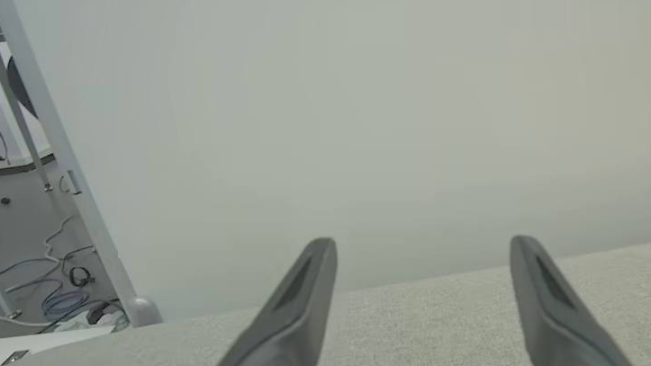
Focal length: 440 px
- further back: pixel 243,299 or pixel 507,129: pixel 243,299
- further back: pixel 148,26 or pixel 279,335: pixel 148,26
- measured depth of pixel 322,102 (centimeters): 57
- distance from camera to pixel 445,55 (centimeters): 53
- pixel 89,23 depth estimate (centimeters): 57
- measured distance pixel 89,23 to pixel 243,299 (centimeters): 41
